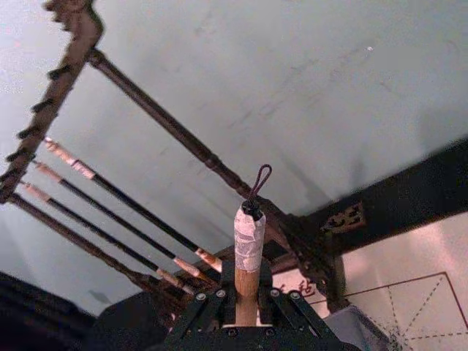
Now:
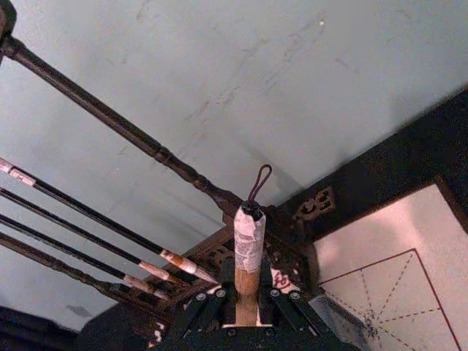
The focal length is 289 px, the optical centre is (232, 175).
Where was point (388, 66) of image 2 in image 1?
[431, 92]
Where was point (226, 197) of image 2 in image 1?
[265, 205]
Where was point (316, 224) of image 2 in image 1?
[344, 237]
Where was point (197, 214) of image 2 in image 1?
[226, 217]
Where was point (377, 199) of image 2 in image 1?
[408, 220]
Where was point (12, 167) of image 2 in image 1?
[76, 160]
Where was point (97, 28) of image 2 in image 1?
[158, 39]
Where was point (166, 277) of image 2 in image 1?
[196, 274]
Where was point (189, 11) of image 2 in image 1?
[245, 29]
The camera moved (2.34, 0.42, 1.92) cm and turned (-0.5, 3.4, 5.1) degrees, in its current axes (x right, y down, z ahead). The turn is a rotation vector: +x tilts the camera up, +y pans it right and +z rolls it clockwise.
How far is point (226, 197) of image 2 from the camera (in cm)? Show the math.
Same point in image 1: (265, 205)
Lens distortion: small
Without the rotation = (265, 205) rotated by (0.5, -3.4, -5.1) degrees = (250, 200)
Disparity in x = 250 - 226 = 24 px
Pixels from centre = 250 - 232 = 18 px
Depth = (focal length * move right - pixels from centre * move ahead) / disparity = (289 * 2.34 - 18 * 1.92) / 24 = (676.26 - 34.56) / 24 = 641.7 / 24 = 26.7 cm
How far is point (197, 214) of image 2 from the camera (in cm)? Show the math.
Same point in image 1: (226, 217)
Lens distortion: small
Without the rotation = (226, 217) rotated by (0.5, -3.4, -5.1) degrees = (212, 216)
Disparity in x = 212 - 197 = 15 px
Pixels from centre = 212 - 232 = -20 px
Depth = (focal length * move right - pixels from centre * move ahead) / disparity = (289 * 2.34 - (-20) * 1.92) / 15 = (676.26 - (-38.4)) / 15 = 714.66 / 15 = 47.6 cm
